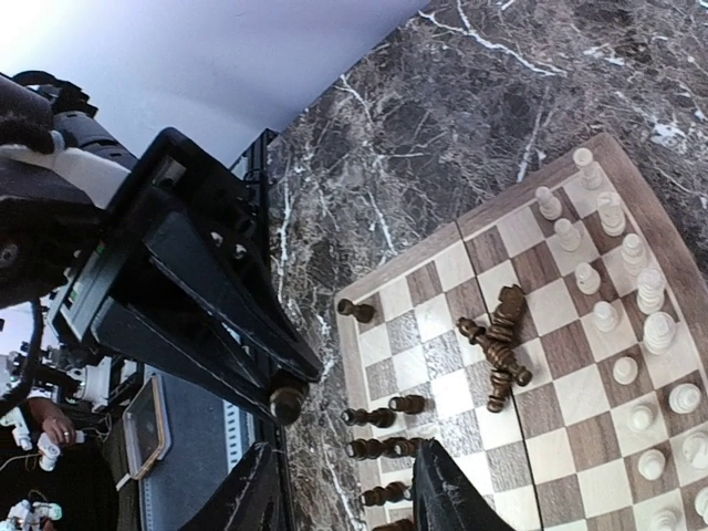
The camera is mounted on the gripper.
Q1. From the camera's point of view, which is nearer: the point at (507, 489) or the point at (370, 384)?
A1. Of the two, the point at (507, 489) and the point at (370, 384), the one nearest the camera is the point at (507, 489).

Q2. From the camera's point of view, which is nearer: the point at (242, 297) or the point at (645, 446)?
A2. Of the two, the point at (242, 297) and the point at (645, 446), the one nearest the camera is the point at (242, 297).

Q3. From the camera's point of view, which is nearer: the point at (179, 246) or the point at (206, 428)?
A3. Of the two, the point at (179, 246) and the point at (206, 428), the one nearest the camera is the point at (179, 246).

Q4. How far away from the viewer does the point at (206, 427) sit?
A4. From the viewpoint of this photo, the point at (206, 427) is 0.510 m away.

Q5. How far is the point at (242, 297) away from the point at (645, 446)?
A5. The point at (645, 446) lies at a distance from the point at (242, 297) of about 0.226 m.

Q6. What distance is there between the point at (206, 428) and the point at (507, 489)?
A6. As the crow flies, the point at (206, 428) to the point at (507, 489) is 0.450 m.

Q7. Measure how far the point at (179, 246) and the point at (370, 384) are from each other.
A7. Taking depth into account, the point at (179, 246) and the point at (370, 384) are 0.231 m apart.

